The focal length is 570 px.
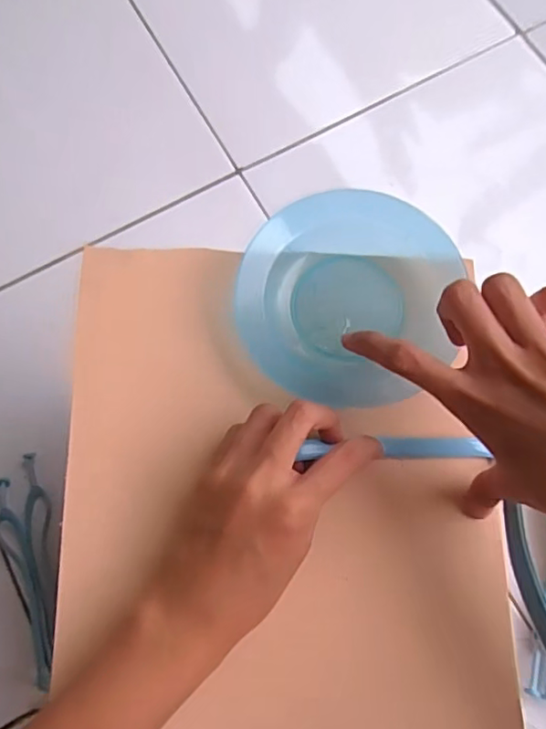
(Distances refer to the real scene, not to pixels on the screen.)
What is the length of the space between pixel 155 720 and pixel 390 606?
127mm

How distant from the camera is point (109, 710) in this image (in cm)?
24.8

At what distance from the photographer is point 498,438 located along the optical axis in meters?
0.24

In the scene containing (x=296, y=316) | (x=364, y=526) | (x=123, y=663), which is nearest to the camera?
(x=123, y=663)

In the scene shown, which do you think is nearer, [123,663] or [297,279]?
[123,663]

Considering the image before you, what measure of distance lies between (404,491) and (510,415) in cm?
9.2

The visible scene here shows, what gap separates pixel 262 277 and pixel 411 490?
0.15 meters

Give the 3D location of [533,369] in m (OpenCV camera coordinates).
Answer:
(0.112, 0.002, 0.243)

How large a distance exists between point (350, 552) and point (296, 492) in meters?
0.07

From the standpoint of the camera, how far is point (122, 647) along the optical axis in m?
0.26

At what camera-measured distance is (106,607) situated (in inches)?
11.96

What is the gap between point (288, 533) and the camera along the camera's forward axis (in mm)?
259

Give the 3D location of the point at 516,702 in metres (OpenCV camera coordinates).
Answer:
(0.119, 0.165, 0.277)

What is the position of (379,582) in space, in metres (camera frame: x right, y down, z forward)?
(0.057, 0.116, 0.301)

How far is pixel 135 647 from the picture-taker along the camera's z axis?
25.8cm

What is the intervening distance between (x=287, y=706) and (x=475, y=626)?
0.10m

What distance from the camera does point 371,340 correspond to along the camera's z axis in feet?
0.93

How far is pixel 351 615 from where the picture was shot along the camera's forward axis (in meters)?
0.30

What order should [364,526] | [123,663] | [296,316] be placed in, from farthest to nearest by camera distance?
[296,316] > [364,526] > [123,663]

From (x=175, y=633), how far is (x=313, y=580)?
7.9 centimetres

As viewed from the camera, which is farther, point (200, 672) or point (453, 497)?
point (453, 497)

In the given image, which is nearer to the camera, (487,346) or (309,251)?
(487,346)

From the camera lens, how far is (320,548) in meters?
0.31
